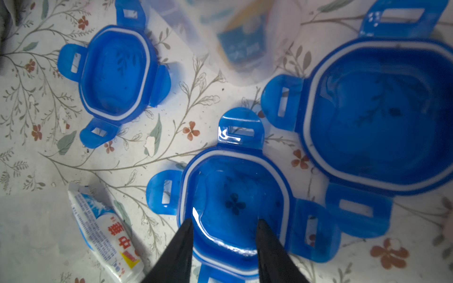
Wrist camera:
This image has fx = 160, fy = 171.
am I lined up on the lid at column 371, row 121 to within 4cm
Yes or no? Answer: No
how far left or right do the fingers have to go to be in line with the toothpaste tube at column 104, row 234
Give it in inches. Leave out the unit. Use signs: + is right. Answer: -4.0
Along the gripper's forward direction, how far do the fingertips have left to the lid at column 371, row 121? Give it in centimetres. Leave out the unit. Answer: 2.8
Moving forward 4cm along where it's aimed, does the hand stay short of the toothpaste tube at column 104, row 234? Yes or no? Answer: No
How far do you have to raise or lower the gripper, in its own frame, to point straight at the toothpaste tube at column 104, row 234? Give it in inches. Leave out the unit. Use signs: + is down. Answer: 1.6
